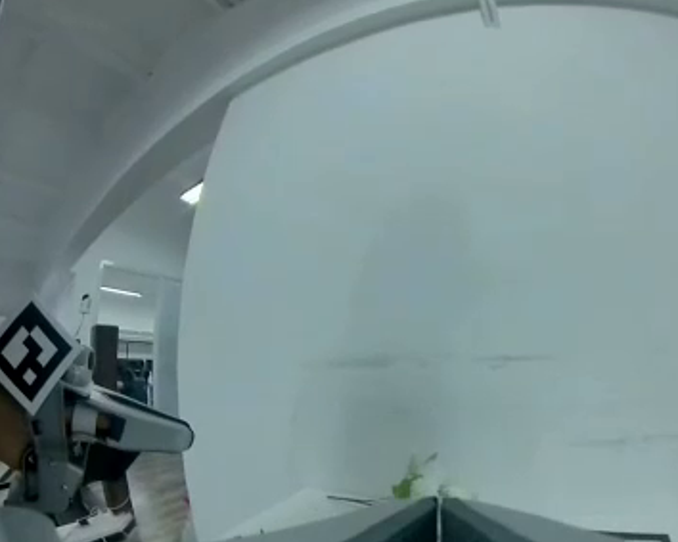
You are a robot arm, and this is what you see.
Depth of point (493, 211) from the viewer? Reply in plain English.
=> The depth of point (493, 211) is 51.7 cm.
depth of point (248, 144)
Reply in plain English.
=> The z-distance from the camera to point (248, 144) is 102.9 cm.
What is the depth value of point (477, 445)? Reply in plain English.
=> Point (477, 445) sits 39.7 cm from the camera.
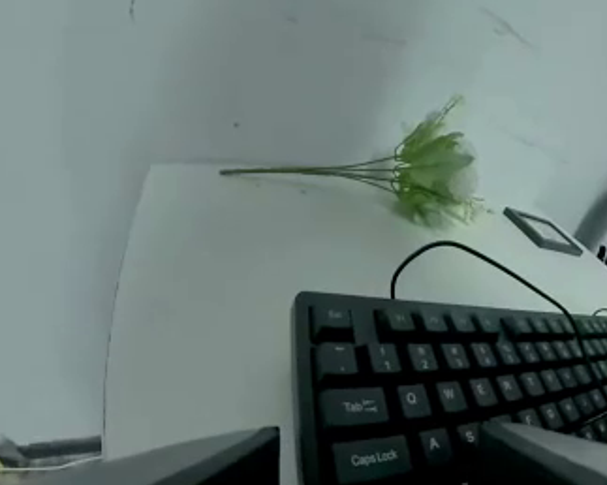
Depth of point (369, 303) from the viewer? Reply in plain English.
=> The depth of point (369, 303) is 11.3 cm.
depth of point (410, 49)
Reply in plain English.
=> The z-distance from the camera to point (410, 49) is 32.7 cm.
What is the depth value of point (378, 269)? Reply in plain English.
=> Point (378, 269) sits 24.0 cm from the camera.
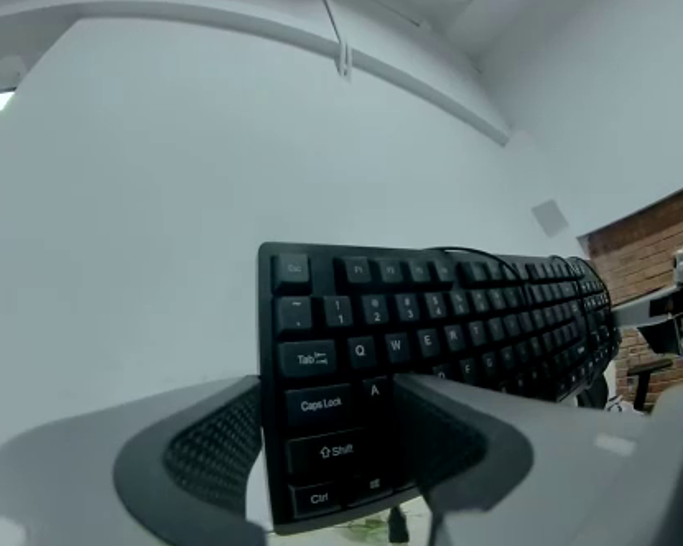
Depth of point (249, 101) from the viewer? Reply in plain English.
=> The depth of point (249, 101) is 54.6 cm.
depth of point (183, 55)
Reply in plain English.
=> The z-distance from the camera to point (183, 55) is 48.2 cm.
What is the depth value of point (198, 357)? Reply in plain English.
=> Point (198, 357) sits 37.0 cm from the camera.
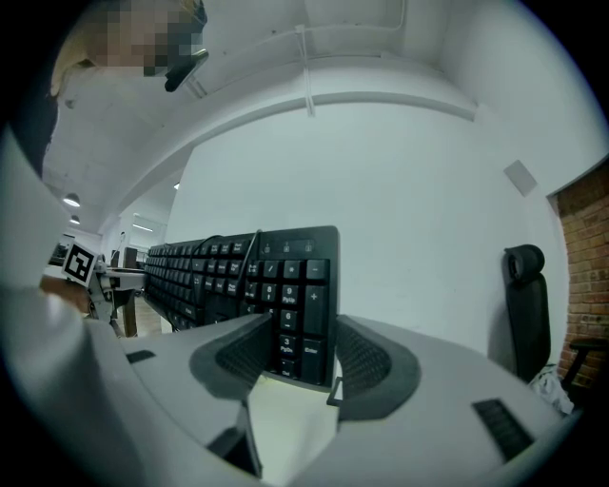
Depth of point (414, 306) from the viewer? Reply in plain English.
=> The depth of point (414, 306) is 41.2 cm.
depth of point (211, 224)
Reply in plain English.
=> The z-distance from the camera to point (211, 224) is 65.7 cm.
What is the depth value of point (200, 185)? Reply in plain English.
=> Point (200, 185) sits 74.4 cm from the camera.
